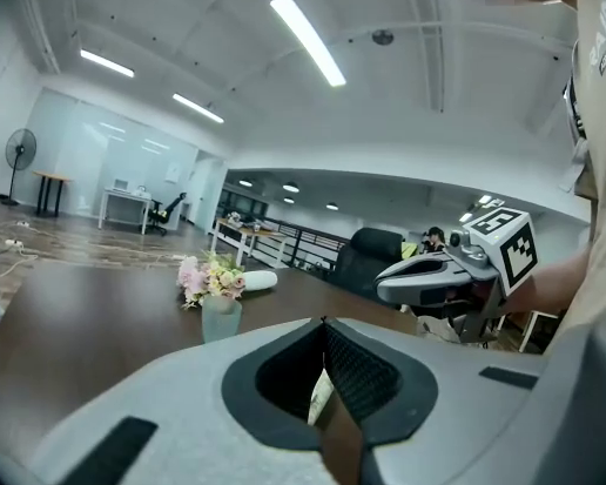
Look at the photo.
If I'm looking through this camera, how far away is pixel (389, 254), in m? 1.000 m
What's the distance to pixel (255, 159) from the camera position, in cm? 423.3 cm
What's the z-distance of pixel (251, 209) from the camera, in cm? 531.0 cm
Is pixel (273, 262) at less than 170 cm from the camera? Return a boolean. false
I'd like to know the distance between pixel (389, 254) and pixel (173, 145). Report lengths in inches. 211.9 in
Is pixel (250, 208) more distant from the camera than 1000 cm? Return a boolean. false
